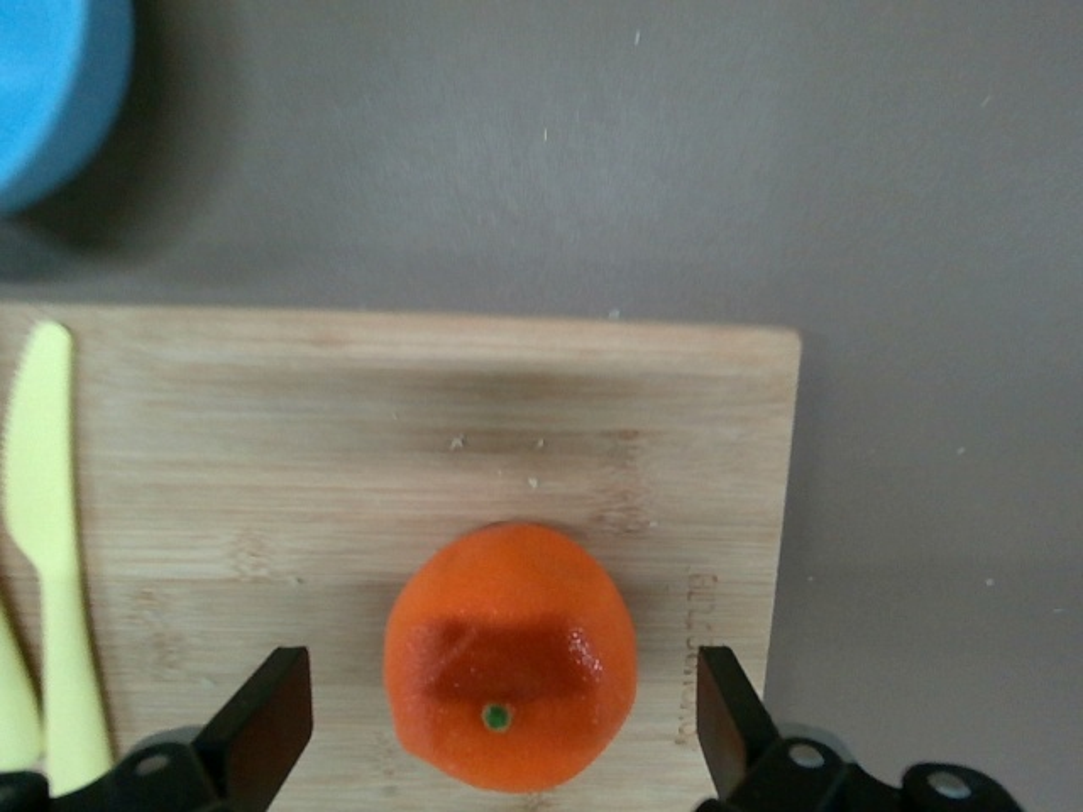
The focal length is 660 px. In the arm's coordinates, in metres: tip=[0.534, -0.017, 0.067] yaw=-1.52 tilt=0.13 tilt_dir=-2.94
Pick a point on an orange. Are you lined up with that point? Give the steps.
Orange: at (510, 662)
Spot straight below the gripper: (506, 646)
Error right in the image: about 0.001 m
Error up in the image: about -0.004 m
Image right, in the arm's axes = (cos(yaw), sin(yaw)) = (cos(-1.52), sin(-1.52)) = (0.051, -0.999)
Image up, in the arm's axes = (-sin(yaw), cos(yaw)) = (0.999, 0.051)
Move = error right * image right + error up * image up = 0.001 * (0.051, -0.999) + (-0.004) * (0.999, 0.051) = (-0.004, -0.001) m
New position = tip + move = (0.534, -0.017) + (-0.004, -0.001) = (0.530, -0.018) m
Length of the move = sqrt((-0.004)^2 + (-0.001)^2) = 0.004 m
Lined up (within 0.02 m)? 0.004 < 0.02, so yes
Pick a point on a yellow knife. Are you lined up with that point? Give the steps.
Yellow knife: at (44, 506)
Spot straight below the gripper: (506, 646)
Error right in the image: about -0.149 m
Error up in the image: about 0.025 m
Image right, in the arm's axes = (cos(yaw), sin(yaw)) = (cos(-1.52), sin(-1.52)) = (0.051, -0.999)
Image up, in the arm's axes = (-sin(yaw), cos(yaw)) = (0.999, 0.051)
Move = error right * image right + error up * image up = -0.149 * (0.051, -0.999) + 0.025 * (0.999, 0.051) = (0.017, 0.150) m
New position = tip + move = (0.534, -0.017) + (0.017, 0.150) = (0.551, 0.133) m
Length of the move = sqrt(0.017^2 + 0.150^2) = 0.151 m
Lined up (within 0.02 m)? 0.151 >= 0.02, so no
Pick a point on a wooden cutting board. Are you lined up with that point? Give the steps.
Wooden cutting board: at (340, 438)
Spot straight below the gripper: (506, 646)
Error right in the image: about -0.054 m
Error up in the image: about 0.043 m
Image right, in the arm's axes = (cos(yaw), sin(yaw)) = (cos(-1.52), sin(-1.52)) = (0.051, -0.999)
Image up, in the arm's axes = (-sin(yaw), cos(yaw)) = (0.999, 0.051)
Move = error right * image right + error up * image up = -0.054 * (0.051, -0.999) + 0.043 * (0.999, 0.051) = (0.040, 0.056) m
New position = tip + move = (0.534, -0.017) + (0.040, 0.056) = (0.574, 0.039) m
Length of the move = sqrt(0.040^2 + 0.056^2) = 0.069 m
Lined up (within 0.02 m)? 0.069 >= 0.02, so no
